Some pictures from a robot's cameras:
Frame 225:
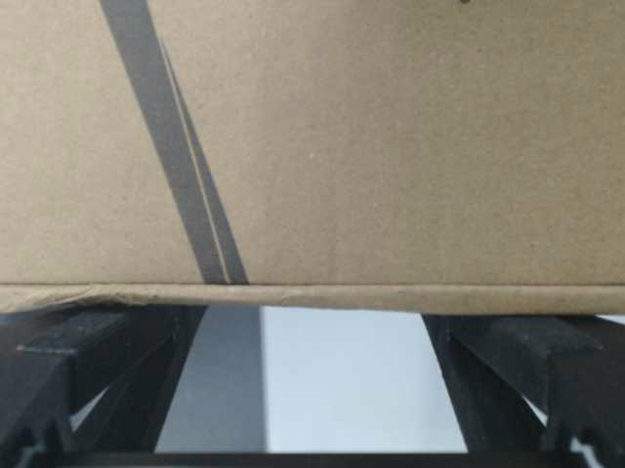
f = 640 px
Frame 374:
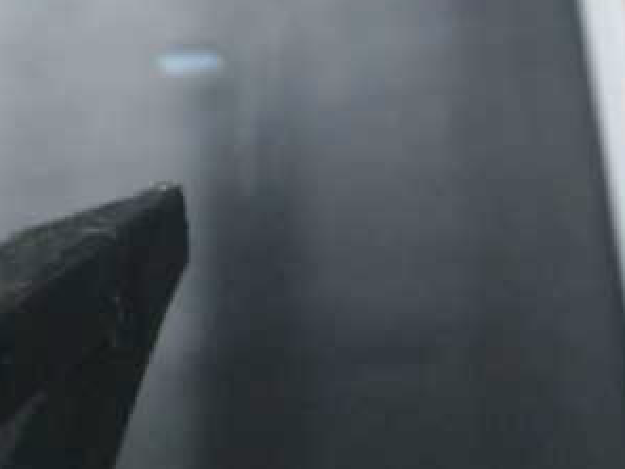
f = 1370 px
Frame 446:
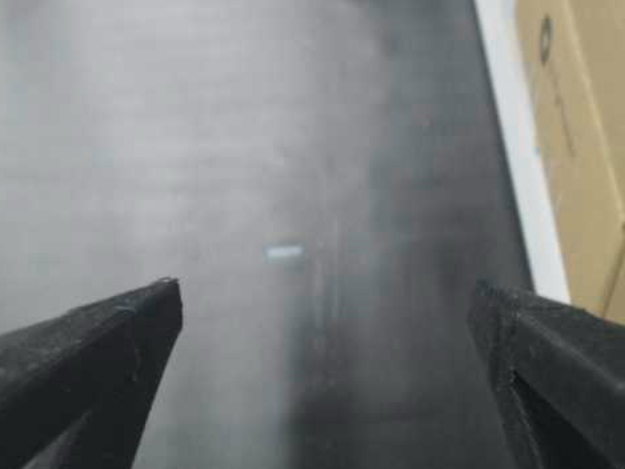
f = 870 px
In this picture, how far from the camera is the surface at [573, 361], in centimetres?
10.5
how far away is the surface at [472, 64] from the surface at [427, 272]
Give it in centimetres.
16.9
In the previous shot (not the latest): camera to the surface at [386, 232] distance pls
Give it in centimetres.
40.6
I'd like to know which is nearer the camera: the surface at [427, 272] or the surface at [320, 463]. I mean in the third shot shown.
surface at [320, 463]
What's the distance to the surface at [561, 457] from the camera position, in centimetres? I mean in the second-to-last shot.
37.0
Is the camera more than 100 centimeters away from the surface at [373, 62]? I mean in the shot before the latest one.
no
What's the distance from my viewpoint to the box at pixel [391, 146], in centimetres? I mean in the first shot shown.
9.0
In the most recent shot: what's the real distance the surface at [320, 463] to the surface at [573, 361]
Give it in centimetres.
29.6
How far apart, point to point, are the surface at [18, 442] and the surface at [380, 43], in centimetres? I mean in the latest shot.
51.2
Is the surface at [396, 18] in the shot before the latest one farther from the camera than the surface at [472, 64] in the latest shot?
no
